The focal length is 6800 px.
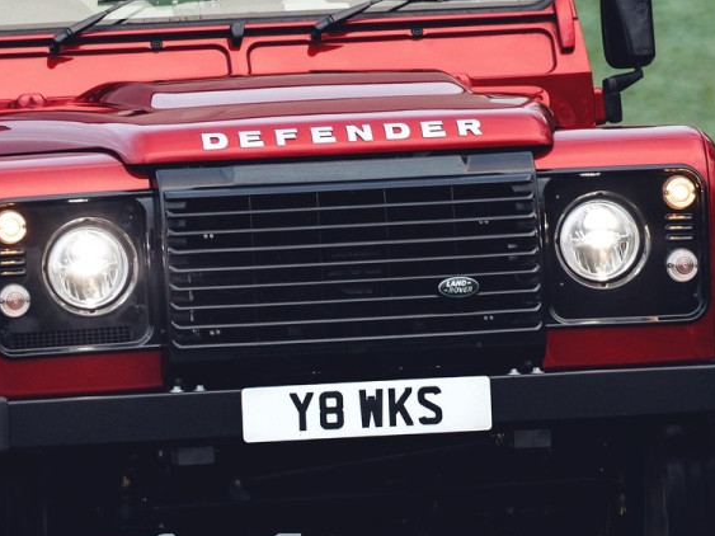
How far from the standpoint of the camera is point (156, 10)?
21.1m

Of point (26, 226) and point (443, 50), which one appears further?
point (443, 50)

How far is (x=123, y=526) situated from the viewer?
19.2 metres

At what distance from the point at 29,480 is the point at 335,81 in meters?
2.26

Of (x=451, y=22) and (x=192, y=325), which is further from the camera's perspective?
(x=451, y=22)

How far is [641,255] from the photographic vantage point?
744 inches

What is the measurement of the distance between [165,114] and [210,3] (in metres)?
2.24

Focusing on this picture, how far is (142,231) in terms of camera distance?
18338 mm

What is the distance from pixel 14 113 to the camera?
2050 cm

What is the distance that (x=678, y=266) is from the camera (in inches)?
747

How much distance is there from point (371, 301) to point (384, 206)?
10.3 inches

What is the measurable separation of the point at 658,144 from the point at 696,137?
0.18m

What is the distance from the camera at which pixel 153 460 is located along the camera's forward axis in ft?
61.8

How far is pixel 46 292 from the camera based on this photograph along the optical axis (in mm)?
18242

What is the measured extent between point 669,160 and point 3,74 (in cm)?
287

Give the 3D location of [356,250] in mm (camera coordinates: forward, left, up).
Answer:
(18564, 3, 47)

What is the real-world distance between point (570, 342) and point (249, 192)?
3.49 ft

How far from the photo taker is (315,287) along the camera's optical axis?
18516 millimetres

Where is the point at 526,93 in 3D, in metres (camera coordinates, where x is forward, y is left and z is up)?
(21.32, -0.53, 0.55)

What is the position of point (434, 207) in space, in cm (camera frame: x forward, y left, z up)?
(1858, -21, 16)
